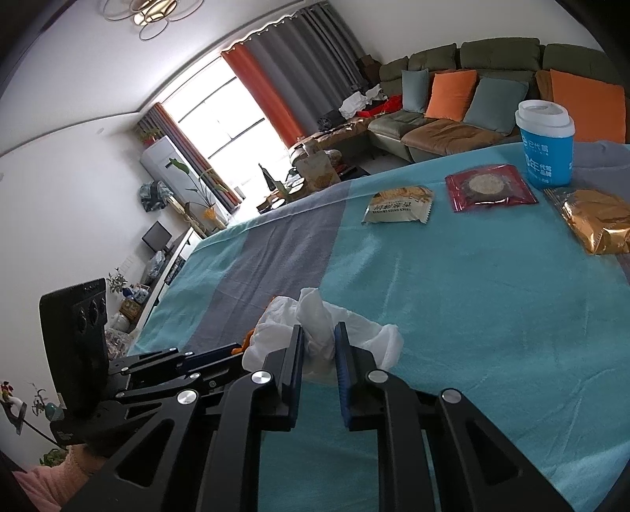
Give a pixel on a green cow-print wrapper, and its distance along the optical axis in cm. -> No green cow-print wrapper in this image
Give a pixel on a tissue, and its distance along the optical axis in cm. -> x=366, y=335, 12 cm
